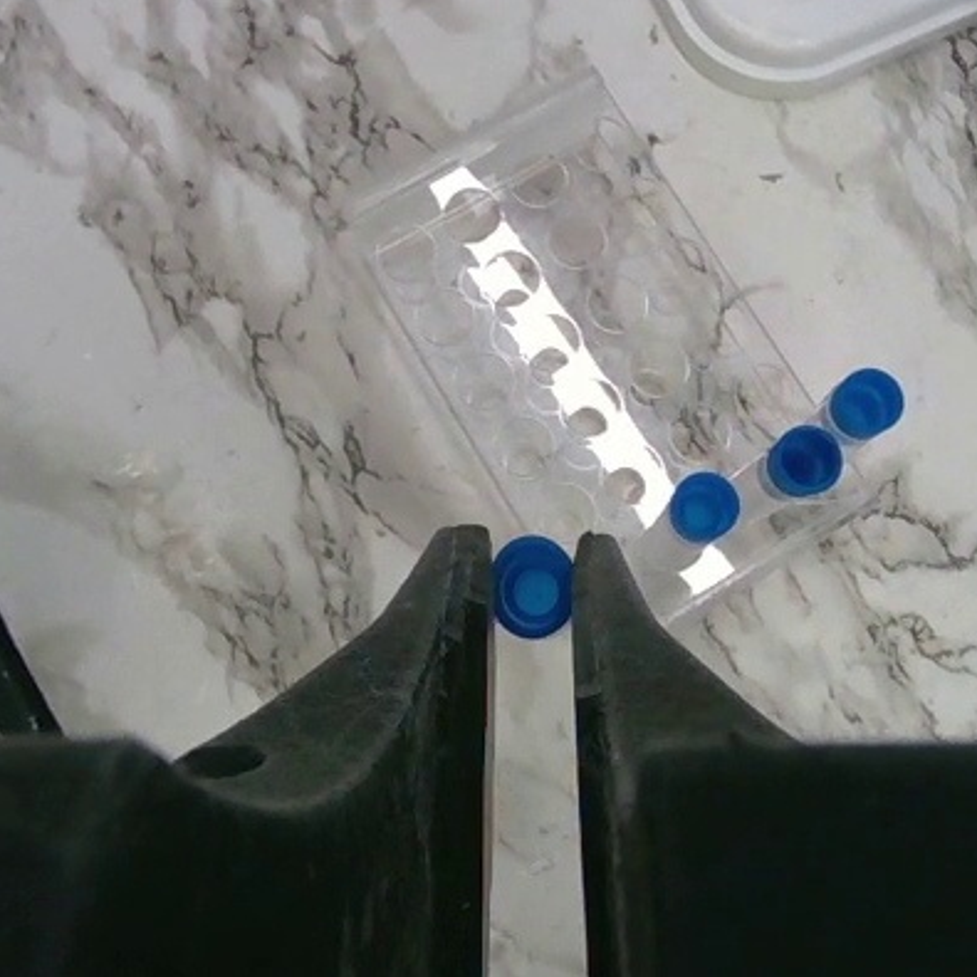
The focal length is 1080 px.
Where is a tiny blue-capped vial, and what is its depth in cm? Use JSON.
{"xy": [805, 461], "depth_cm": 20.7}
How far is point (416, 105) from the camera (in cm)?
31.0
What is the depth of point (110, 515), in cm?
28.5
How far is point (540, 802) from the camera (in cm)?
27.4
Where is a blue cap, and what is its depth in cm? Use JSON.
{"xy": [535, 567], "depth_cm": 14.2}
